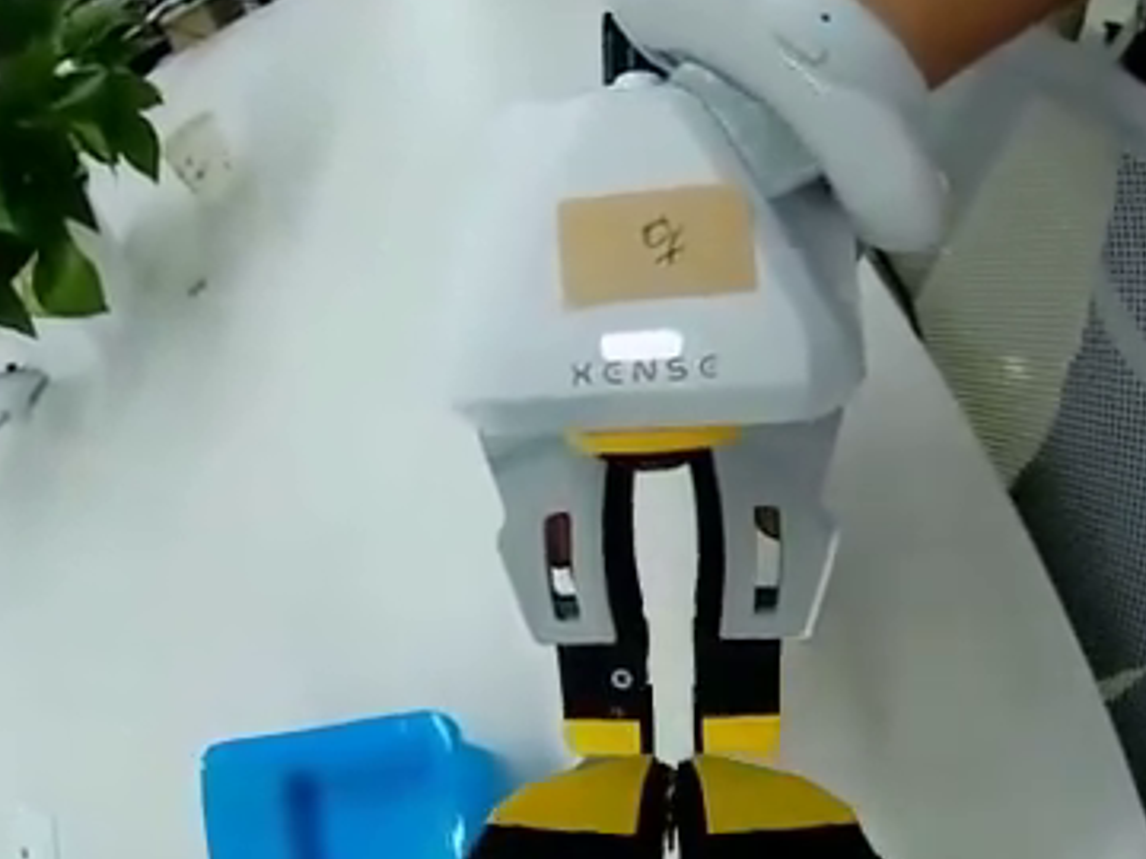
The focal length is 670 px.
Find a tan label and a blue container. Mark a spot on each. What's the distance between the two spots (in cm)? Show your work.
Tan label: at (676, 243), depth: about 8.3 cm
Blue container: at (339, 825), depth: about 23.3 cm
Offset in the image plane: about 23.5 cm
Depth offset = 23.3 - 8.3 = 15.0 cm
Distance = sqrt(offset in the image plane^2 + depth offset^2) = sqrt(23.5^2 + 15.0^2) = 27.9 cm
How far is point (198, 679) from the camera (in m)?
0.277
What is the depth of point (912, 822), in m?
0.213
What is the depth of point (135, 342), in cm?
44.1
